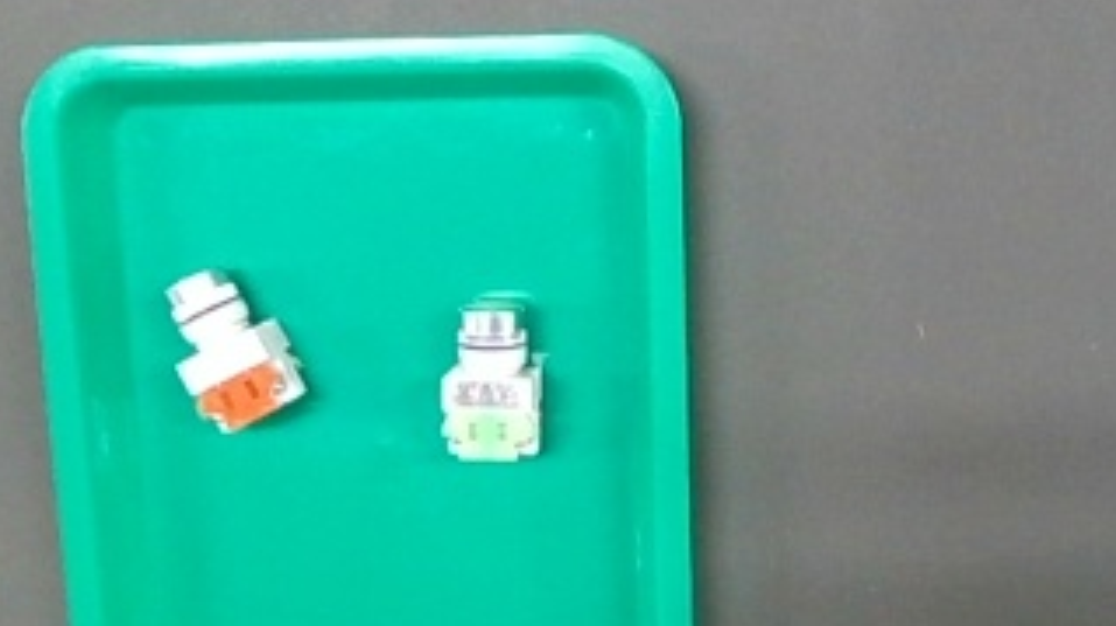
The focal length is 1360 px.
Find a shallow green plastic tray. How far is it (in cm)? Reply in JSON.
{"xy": [327, 613], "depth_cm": 59.7}
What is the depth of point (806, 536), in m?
0.584
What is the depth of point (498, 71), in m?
0.534
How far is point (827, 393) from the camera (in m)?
0.573
